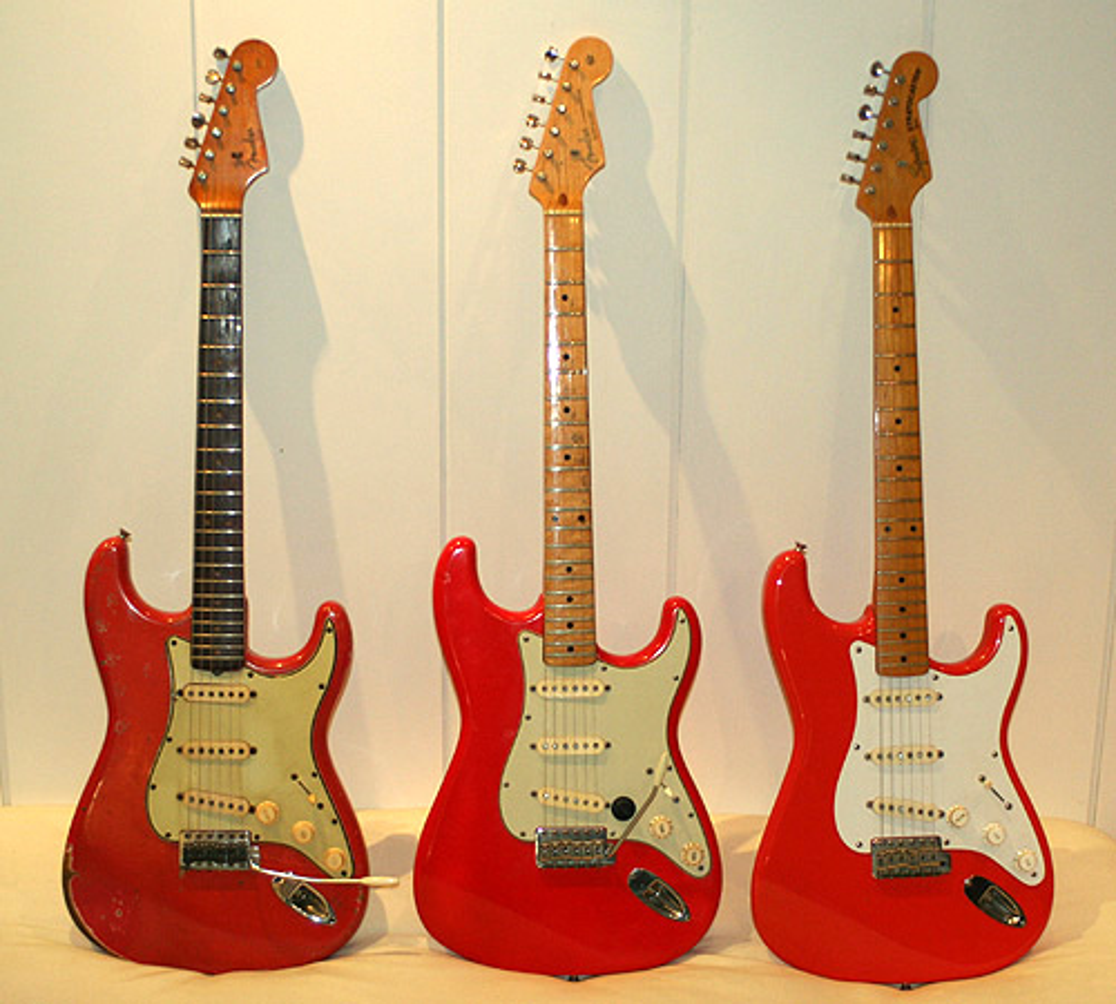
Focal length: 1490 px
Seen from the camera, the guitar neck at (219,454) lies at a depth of one hundred fifty-eight centimetres.
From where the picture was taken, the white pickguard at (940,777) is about one hundred fifty-nine centimetres away.
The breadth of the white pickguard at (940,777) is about twenty-four centimetres.
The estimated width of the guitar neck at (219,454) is five centimetres.
